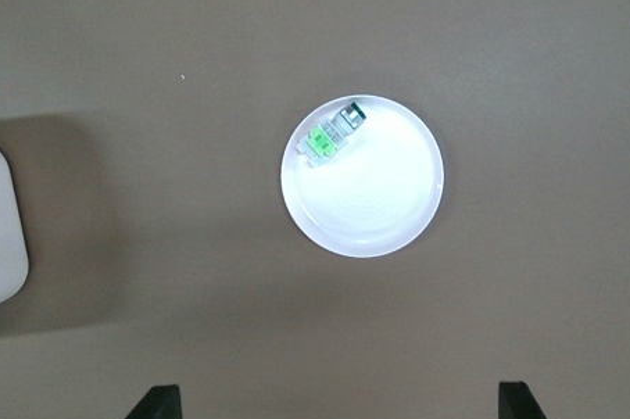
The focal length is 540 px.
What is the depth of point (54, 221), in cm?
64.0
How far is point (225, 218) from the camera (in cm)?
63.6
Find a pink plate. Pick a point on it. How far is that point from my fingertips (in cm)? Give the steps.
Where the fingertips would meet: pixel (341, 393), depth: about 16.4 cm
Pink plate: pixel (394, 215), depth: about 62.7 cm
Ahead = object depth - fingertip depth = 62.7 - 16.4 = 46.3 cm
Right of the fingertips: about 3.2 cm
Down from the fingertips: about -3.9 cm
Straight-line distance = sqrt(ahead^2 + right^2 + down^2) = sqrt(46.3^2 + 3.2^2 + (-3.9)^2) = 46.6 cm
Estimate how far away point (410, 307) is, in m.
0.642
